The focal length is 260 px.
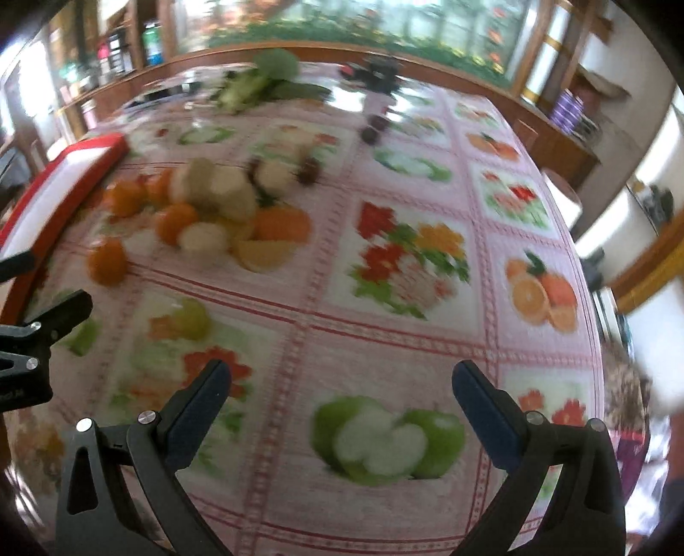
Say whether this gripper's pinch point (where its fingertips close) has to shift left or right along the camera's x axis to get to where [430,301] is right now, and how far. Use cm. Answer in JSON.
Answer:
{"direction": "right", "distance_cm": 5.6}

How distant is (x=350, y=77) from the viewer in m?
0.383

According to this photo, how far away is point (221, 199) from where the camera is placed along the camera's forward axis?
0.167 m

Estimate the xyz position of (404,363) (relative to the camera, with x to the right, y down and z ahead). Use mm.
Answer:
(36, 44, 139)

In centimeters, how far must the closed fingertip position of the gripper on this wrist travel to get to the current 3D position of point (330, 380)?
1.5

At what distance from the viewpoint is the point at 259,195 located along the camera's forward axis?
196mm

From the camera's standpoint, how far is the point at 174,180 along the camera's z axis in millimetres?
165

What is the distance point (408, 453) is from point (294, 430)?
0.060 metres

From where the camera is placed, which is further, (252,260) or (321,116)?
(321,116)

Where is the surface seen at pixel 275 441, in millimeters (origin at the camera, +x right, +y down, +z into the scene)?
(-32, 78, 113)

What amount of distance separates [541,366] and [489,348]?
0.047m

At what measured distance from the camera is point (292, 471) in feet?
0.344

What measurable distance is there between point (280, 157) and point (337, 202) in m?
0.089

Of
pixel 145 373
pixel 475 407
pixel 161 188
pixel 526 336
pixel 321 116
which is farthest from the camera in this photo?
pixel 321 116

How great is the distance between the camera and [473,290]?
6.54 inches

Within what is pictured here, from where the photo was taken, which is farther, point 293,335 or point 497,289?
point 497,289

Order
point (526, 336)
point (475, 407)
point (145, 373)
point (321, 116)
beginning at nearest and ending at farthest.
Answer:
point (475, 407) < point (145, 373) < point (526, 336) < point (321, 116)

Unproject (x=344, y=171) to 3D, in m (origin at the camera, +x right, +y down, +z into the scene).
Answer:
(0.004, -0.104, 0.226)

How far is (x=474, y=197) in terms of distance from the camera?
22.1cm

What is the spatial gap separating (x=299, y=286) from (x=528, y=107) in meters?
1.373

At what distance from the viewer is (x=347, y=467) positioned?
10.8cm

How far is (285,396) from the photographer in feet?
0.414

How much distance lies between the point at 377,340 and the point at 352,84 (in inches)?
18.96

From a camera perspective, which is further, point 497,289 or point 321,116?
point 321,116

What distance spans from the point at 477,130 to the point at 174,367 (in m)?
0.458

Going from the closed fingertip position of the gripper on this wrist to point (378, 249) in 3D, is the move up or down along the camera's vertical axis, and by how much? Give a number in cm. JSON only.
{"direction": "up", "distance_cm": 6.1}

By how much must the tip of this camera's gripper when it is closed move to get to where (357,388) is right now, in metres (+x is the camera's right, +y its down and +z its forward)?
(0.008, 0.018, 0.002)
